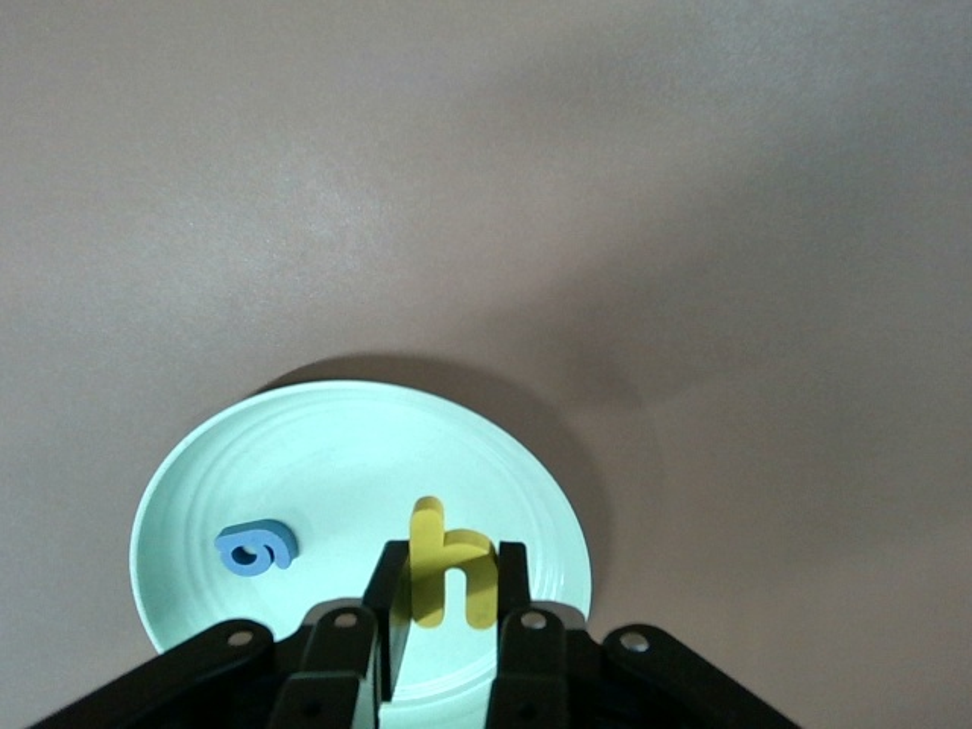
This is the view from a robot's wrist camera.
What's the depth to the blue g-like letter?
It's about 0.266 meters away.
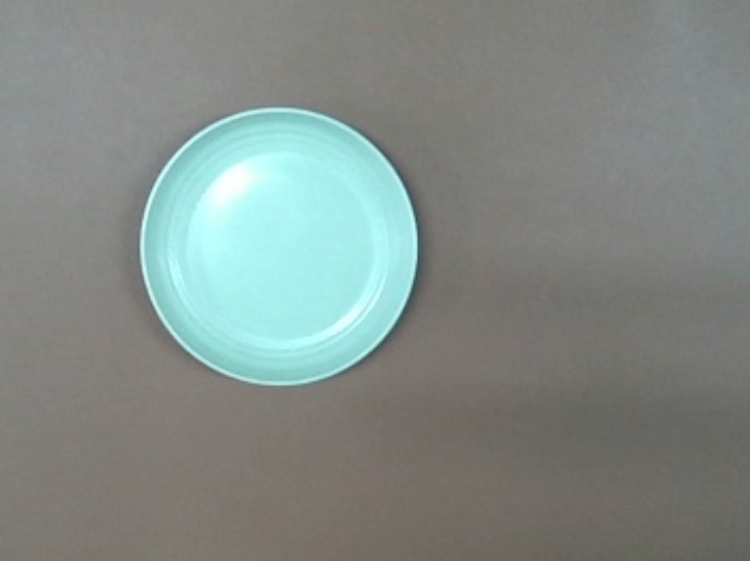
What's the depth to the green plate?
It's about 0.612 meters away.
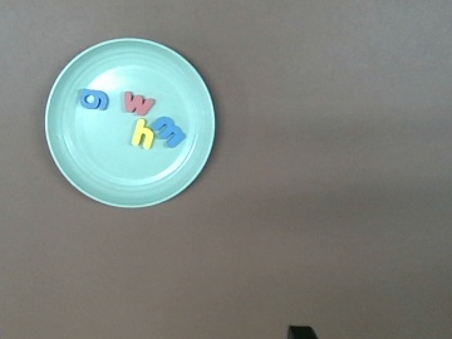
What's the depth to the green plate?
It's about 0.599 meters away.
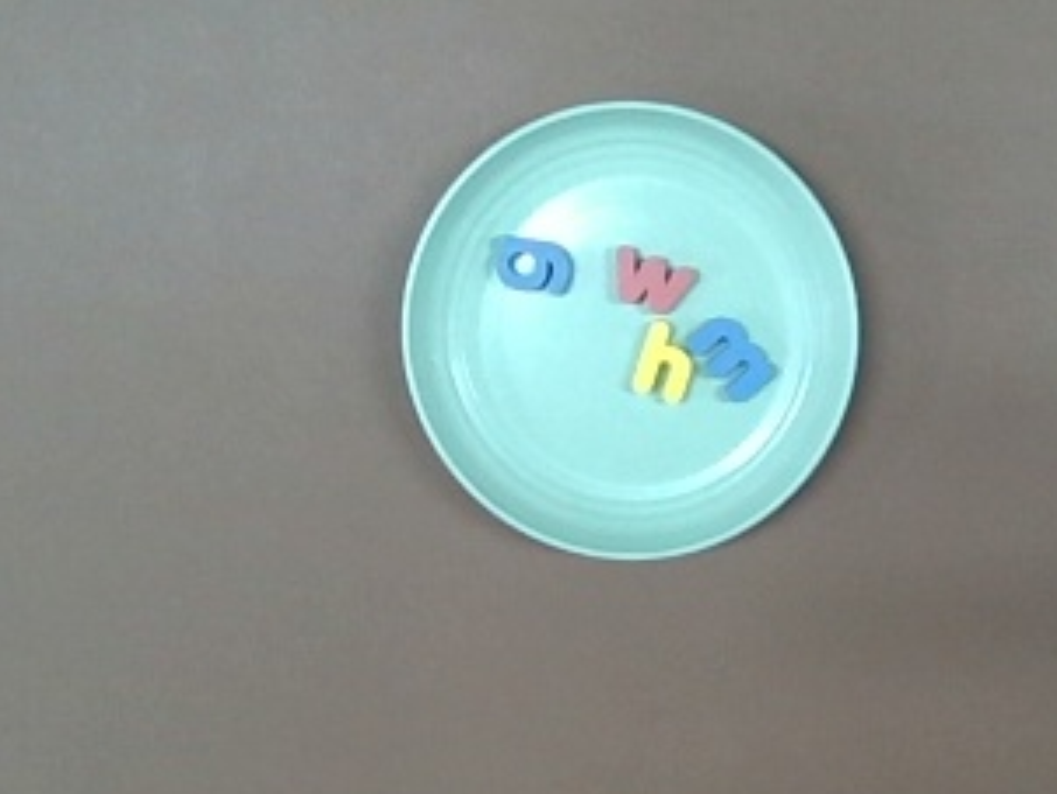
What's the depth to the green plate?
It's about 0.623 meters away.
